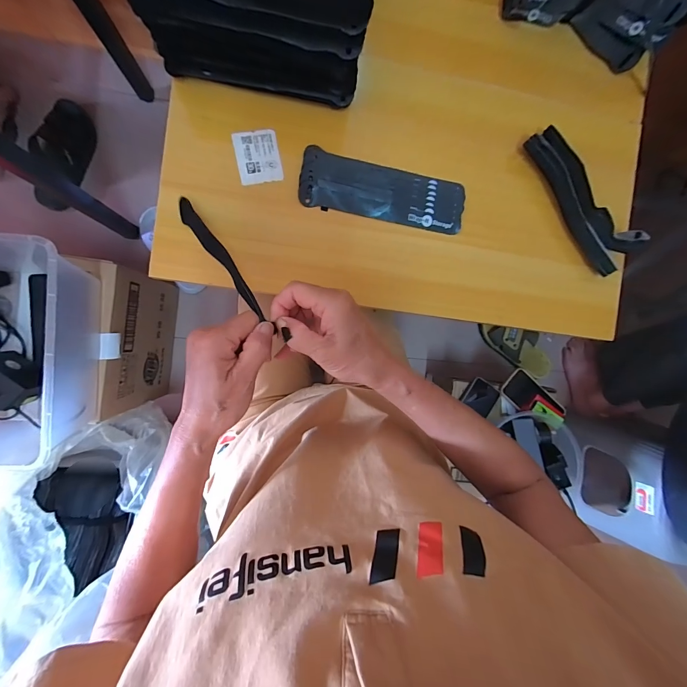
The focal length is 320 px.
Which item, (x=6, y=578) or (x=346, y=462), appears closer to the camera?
(x=346, y=462)

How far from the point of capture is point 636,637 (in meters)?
0.173

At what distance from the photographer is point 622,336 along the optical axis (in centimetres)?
88.3

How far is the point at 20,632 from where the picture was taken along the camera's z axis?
478 mm

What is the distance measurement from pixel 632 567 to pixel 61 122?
123.8 cm

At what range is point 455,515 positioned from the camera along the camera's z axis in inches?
9.24

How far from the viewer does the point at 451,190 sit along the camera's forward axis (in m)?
0.400

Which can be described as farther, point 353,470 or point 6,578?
point 6,578

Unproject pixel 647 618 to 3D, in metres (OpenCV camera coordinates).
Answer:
(0.174, 0.157, 0.185)

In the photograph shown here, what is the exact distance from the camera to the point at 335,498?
25.1 centimetres

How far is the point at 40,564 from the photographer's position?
507 mm

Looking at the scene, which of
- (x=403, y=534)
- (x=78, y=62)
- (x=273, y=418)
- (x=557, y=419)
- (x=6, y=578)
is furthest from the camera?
(x=78, y=62)

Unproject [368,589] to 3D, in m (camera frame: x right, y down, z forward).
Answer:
(0.014, 0.139, 0.182)

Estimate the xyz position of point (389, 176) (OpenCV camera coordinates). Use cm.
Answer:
(5.6, -20.2, 39.1)

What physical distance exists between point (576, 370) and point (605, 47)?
80.7 cm

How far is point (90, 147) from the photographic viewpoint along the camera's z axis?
0.819m

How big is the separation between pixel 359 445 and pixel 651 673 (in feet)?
0.712

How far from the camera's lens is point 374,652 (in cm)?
15.0

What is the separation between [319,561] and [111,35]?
37.97 inches

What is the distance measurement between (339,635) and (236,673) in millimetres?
52

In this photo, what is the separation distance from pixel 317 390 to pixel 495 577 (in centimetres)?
31.0

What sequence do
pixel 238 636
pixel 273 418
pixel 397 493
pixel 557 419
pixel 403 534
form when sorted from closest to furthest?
pixel 238 636, pixel 403 534, pixel 397 493, pixel 273 418, pixel 557 419

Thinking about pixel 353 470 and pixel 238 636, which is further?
pixel 353 470
